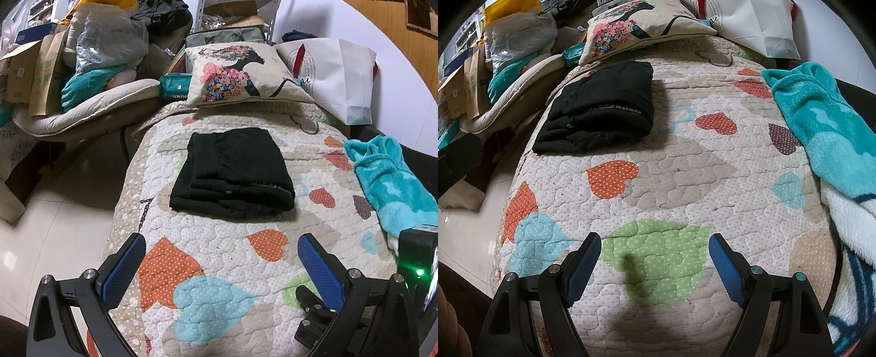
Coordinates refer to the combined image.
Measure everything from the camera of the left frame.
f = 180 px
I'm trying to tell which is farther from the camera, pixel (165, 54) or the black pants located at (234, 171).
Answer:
Pixel (165, 54).
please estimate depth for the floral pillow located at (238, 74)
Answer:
0.451 meters.
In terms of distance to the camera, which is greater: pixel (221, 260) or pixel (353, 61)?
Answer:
Pixel (353, 61).
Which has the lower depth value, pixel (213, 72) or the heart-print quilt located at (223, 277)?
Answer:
The heart-print quilt located at (223, 277).
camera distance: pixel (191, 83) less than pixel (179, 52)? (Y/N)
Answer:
Y.
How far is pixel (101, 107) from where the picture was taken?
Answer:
0.420 meters.
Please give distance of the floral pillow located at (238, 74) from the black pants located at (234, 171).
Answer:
0.344 meters.
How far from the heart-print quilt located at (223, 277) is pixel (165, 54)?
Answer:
0.951 meters.
